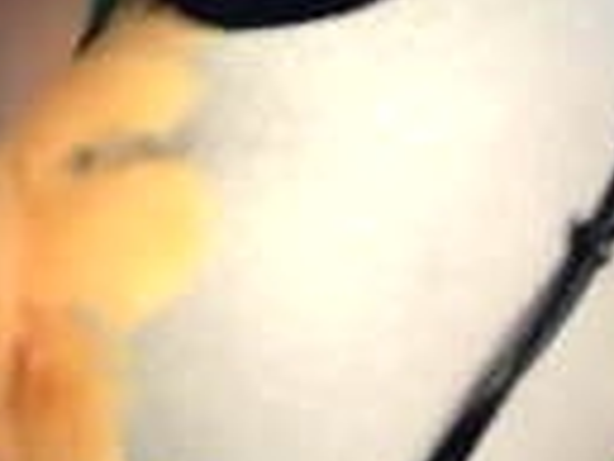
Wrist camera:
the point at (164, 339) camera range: 3.6 inches
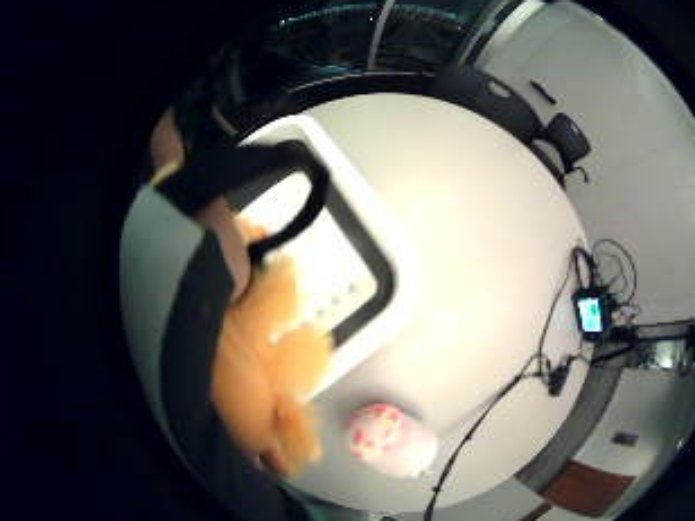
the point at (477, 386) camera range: 8.8 inches
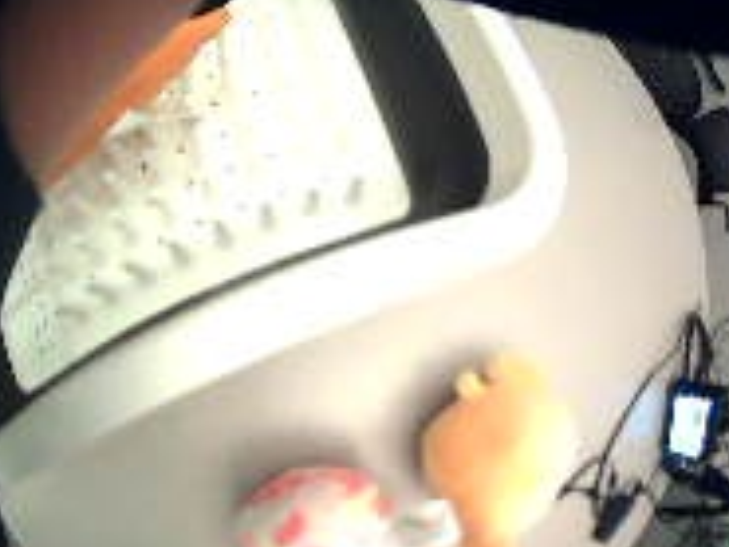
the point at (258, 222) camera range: 7.5 inches
